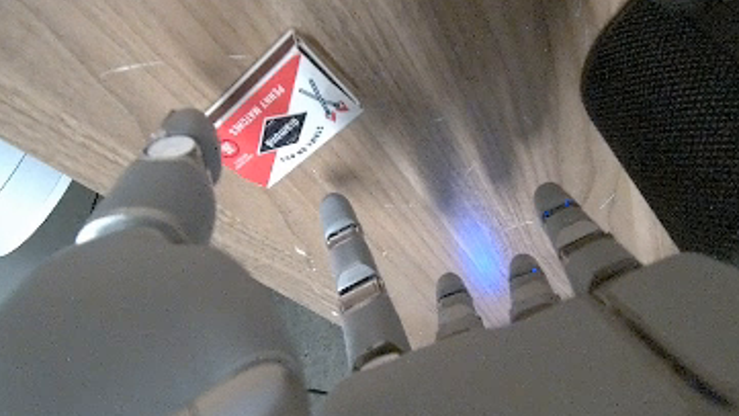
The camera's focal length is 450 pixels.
Which is nearer to us in this shot, pixel (631,199) or pixel (363,193)? Format: JSON
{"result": "pixel (363,193)"}
What's the camera-distance offset of pixel (447,175) beyond pixel (17,80)? (in inches) No need to be exact. Format: JSON
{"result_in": 3}
What's the camera's distance to pixel (324,128)? (in inches) No need to be exact. Format: JSON
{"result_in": 7}
Between pixel (408,72) and pixel (17,80), how far is it? (in inches) No need to be exact. Format: JSON
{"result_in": 5}
Straight-line distance, pixel (631,199) to pixel (447,175)? (in inches) No need to be exact. Format: JSON
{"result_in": 5}
